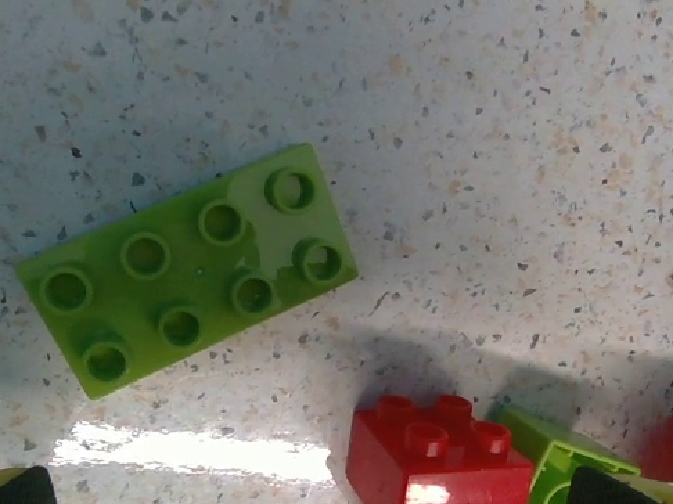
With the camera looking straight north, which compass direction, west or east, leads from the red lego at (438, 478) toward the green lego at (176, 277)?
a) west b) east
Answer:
a
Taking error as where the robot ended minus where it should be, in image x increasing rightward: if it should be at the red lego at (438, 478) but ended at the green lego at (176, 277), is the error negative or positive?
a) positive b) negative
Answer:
b
